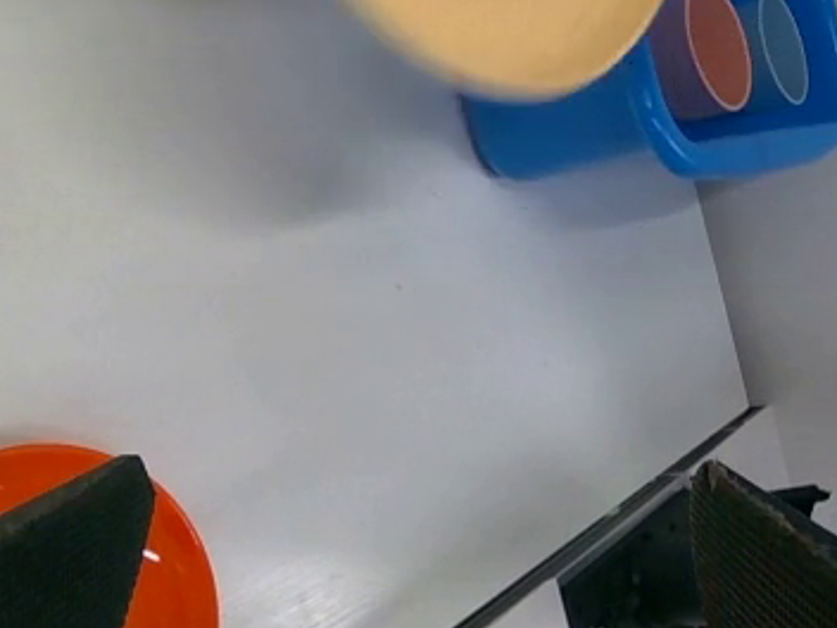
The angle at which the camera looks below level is 42°.
